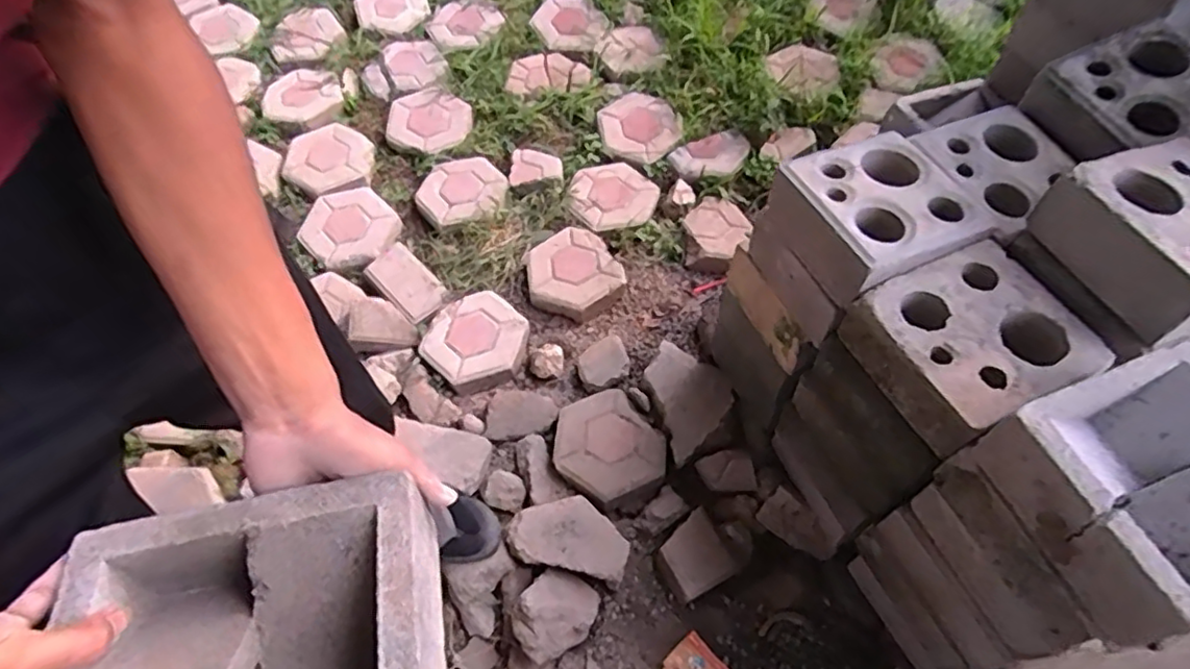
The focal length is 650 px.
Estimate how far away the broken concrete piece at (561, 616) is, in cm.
102.9
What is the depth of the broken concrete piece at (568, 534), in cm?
109.1
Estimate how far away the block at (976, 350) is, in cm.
76.8
